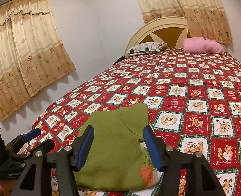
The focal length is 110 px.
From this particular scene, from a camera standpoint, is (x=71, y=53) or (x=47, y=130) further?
(x=71, y=53)

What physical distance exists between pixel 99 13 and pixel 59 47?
1.246 metres

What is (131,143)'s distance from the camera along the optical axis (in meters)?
0.216

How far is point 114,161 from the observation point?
0.191 metres

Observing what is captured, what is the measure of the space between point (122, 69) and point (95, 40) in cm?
150.7

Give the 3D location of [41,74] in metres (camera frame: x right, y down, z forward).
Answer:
(-1.162, -0.358, 1.209)

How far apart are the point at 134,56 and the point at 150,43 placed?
329 mm

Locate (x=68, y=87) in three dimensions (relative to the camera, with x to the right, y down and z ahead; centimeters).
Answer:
(-91.3, -19.3, 168.3)

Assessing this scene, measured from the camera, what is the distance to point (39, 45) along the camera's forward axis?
111.0 centimetres

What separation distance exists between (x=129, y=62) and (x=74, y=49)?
1.151 m

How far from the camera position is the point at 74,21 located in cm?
156.0

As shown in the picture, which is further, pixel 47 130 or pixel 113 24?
pixel 113 24

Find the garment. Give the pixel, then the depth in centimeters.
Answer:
[117,145], 22.4 centimeters

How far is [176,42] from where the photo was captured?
1365 millimetres

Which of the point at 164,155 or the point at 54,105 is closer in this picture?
the point at 164,155

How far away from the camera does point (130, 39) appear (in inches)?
70.68

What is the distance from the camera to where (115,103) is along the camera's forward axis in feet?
1.627

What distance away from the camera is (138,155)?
0.186 m
